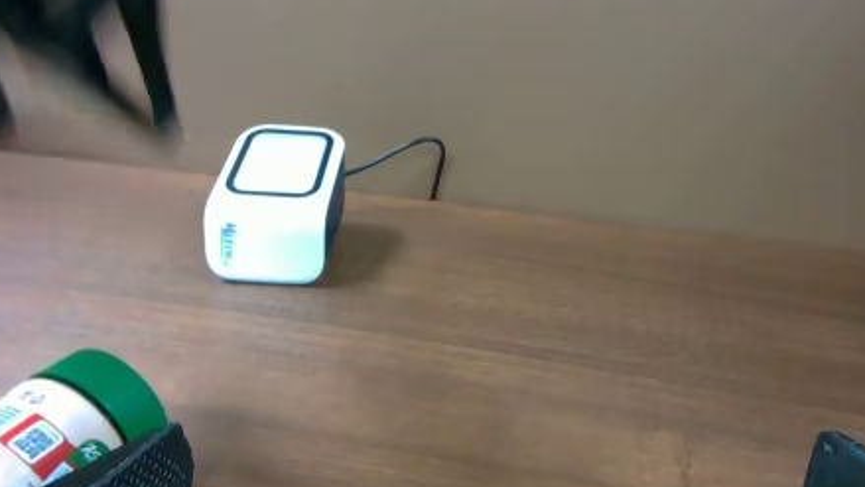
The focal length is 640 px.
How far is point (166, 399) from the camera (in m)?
0.367
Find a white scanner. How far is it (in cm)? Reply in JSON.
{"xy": [274, 202], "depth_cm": 46.7}
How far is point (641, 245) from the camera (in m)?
0.589
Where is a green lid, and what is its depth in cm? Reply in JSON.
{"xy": [91, 369], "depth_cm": 28.7}
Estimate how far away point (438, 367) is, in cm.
41.1
